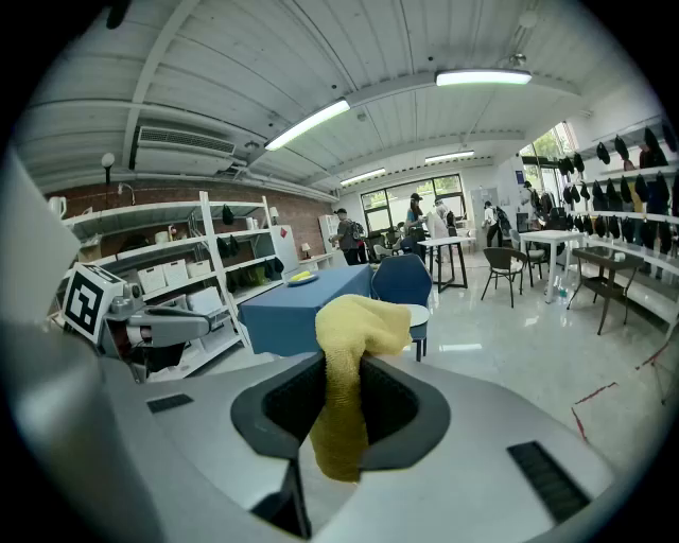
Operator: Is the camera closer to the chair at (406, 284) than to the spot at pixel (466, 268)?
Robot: yes
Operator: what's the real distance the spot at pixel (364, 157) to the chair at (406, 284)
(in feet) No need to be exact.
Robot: approx. 12 feet
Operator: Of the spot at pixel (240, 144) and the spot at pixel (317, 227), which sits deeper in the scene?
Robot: the spot at pixel (317, 227)
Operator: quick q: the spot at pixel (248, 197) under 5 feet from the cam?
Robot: no
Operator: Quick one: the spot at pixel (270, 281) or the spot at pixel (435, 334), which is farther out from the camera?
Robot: the spot at pixel (270, 281)
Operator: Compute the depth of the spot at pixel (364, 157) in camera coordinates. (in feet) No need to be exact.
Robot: approx. 11 feet
